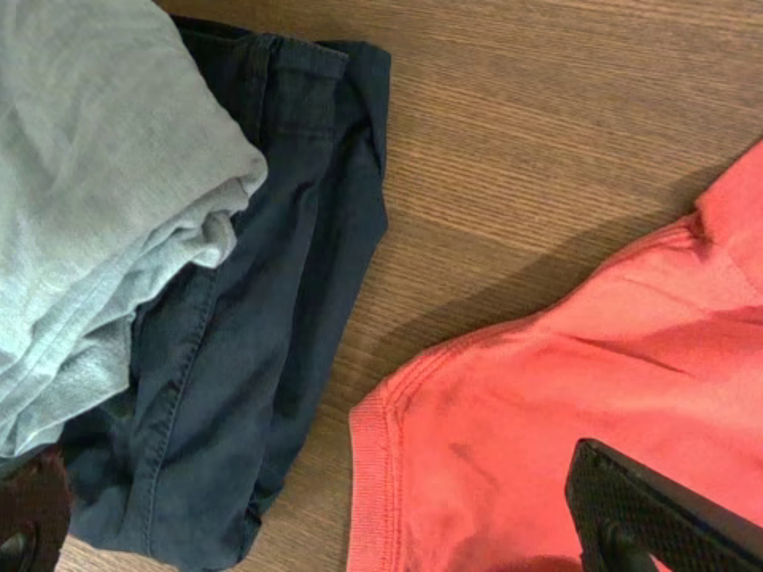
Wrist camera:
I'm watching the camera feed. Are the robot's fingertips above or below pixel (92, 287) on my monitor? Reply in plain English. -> The robot's fingertips appear below pixel (92, 287) in the frame.
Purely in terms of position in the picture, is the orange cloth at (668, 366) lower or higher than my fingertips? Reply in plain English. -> In the picture, the orange cloth at (668, 366) appears higher than the fingertips.
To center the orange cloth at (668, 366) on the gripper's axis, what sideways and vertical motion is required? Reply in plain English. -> Aligning the claw with the orange cloth at (668, 366) in the tool frame takes 143 mm right and 50 mm down.
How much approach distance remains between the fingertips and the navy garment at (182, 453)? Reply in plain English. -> Around 85 mm forward.
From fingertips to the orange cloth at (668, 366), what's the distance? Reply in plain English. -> 185 mm.
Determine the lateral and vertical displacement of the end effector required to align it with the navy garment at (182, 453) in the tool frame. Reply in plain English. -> The in-plane displacement from the gripper axis to the navy garment at (182, 453) amounts to 56 mm left and 79 mm down.
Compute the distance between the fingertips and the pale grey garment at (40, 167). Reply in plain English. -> Roughly 151 mm.
